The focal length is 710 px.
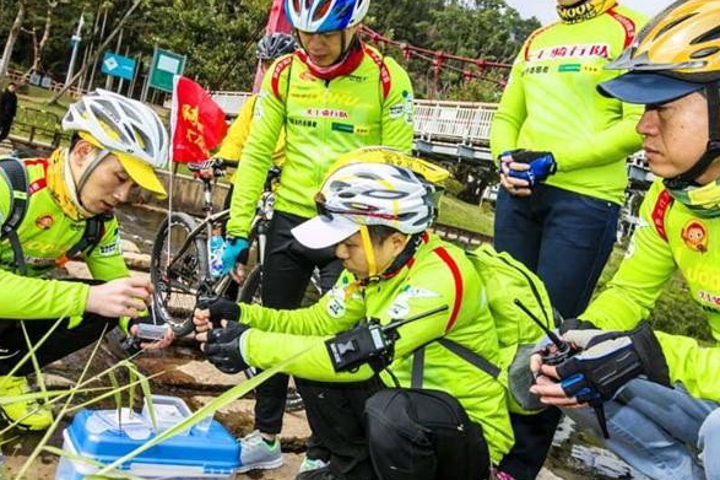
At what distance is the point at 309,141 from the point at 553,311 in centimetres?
143

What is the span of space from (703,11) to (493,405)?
5.06ft

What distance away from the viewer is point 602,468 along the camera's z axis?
4205 mm

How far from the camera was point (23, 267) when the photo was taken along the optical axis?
2.93 m

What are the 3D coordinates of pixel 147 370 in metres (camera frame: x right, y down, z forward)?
(-1.22, 0.74, 4.11)

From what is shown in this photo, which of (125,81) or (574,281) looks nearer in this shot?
(574,281)

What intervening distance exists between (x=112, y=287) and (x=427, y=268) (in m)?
1.17

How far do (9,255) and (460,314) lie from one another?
1892 mm

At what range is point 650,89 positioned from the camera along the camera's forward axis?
2.27 metres

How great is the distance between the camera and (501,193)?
3504 mm

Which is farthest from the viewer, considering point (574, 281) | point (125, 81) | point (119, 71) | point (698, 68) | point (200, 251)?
point (125, 81)

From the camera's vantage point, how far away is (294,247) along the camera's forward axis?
134 inches

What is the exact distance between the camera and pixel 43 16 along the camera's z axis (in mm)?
42055

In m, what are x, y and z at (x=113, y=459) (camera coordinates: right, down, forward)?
(-0.73, 0.65, 2.13)

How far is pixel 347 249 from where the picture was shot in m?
2.71

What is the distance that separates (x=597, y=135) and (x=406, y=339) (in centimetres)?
136

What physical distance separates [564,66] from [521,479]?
1.89 metres

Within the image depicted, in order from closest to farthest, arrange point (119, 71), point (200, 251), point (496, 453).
1. point (496, 453)
2. point (200, 251)
3. point (119, 71)

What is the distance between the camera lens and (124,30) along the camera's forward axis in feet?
169

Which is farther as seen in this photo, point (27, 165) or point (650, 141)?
point (27, 165)

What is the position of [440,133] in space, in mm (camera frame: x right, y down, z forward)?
(2992, -3948, 26126)

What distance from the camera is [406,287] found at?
2.58 m
